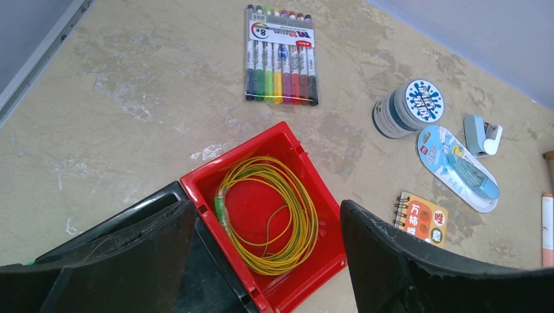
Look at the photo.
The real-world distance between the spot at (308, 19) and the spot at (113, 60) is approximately 26.7 cm.
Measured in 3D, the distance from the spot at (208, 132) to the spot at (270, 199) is 11.2 cm.
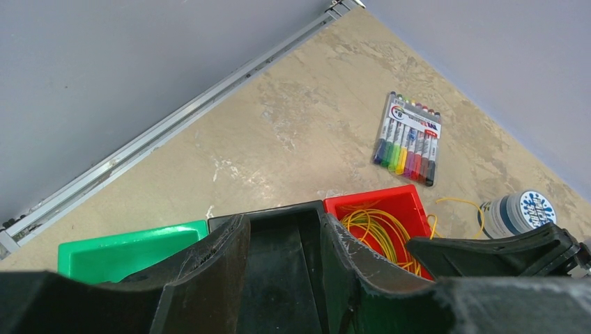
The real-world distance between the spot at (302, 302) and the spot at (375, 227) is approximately 13.2 cm.
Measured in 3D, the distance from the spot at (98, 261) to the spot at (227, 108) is 24.3 cm.
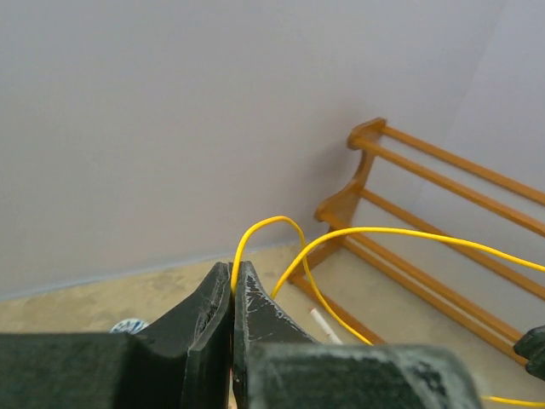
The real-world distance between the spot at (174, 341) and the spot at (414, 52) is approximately 70.3 cm.
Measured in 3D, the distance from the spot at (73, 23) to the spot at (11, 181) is 23.8 cm.
